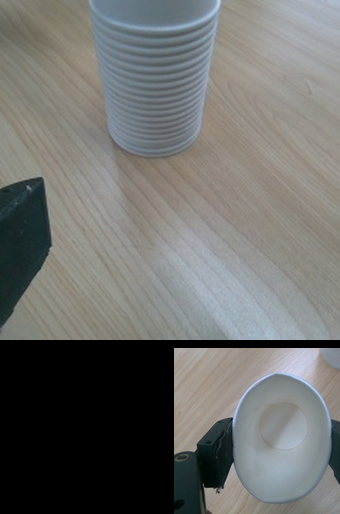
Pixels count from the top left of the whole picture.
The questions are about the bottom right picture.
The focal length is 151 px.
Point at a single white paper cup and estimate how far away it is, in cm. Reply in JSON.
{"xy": [281, 441], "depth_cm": 12.8}
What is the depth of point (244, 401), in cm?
9.7
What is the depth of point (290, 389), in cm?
10.4
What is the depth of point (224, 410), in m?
0.253
